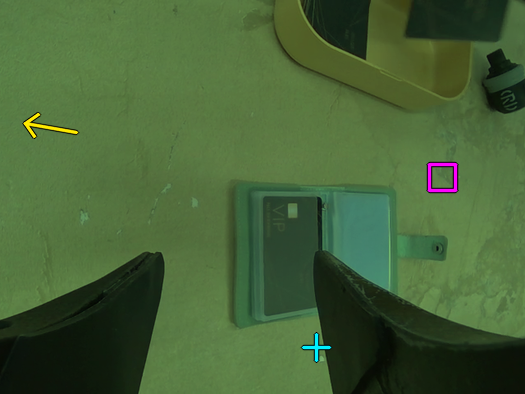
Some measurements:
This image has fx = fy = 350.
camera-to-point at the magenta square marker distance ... 14 inches
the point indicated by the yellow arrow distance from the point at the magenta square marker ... 14 inches
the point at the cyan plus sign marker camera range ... 11 inches
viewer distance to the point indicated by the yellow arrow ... 8 inches
